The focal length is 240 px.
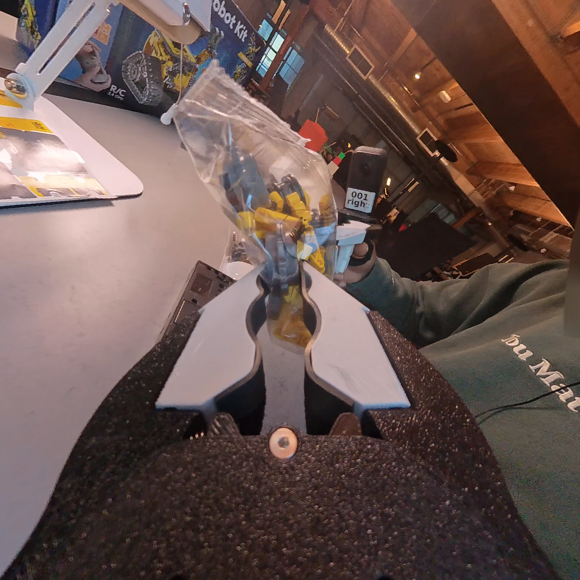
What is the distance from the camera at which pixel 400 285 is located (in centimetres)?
45.9

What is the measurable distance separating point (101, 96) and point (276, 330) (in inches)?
19.17

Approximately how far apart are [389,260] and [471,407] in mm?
1249

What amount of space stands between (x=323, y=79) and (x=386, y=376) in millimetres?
6570

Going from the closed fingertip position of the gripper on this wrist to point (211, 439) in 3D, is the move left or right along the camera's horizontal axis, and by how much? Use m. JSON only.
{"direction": "left", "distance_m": 0.017}

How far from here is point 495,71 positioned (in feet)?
9.399

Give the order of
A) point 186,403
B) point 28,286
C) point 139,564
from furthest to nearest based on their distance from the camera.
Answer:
1. point 28,286
2. point 186,403
3. point 139,564

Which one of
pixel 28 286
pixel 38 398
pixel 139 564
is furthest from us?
pixel 28 286

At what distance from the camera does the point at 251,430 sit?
0.590 feet

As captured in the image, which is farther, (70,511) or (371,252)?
(371,252)

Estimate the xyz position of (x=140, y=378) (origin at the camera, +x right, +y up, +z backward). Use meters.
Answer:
(-0.043, -0.025, -0.070)

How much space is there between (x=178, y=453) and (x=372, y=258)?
385 mm

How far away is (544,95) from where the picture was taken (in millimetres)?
2872

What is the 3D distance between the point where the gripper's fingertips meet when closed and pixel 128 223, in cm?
18.6

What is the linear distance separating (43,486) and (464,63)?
450.7 centimetres

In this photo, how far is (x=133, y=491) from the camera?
4.5 cm

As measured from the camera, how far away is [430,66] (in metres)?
4.365

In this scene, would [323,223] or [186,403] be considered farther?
[323,223]

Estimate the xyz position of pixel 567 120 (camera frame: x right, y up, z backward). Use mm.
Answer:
(3353, 2047, -2937)

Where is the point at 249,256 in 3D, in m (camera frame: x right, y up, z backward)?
(-0.021, 0.017, -0.126)

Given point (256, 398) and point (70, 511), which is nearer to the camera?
point (70, 511)

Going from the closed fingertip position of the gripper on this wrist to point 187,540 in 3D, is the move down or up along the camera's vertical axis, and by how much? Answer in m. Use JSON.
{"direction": "down", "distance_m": 0.055}

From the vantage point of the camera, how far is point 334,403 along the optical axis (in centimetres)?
6.9

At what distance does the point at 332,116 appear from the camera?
496.4cm

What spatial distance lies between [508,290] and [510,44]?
423.2 cm

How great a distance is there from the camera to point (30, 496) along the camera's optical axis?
3.95 inches

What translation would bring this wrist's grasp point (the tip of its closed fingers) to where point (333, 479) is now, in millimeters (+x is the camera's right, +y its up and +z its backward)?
(8, -51, 106)
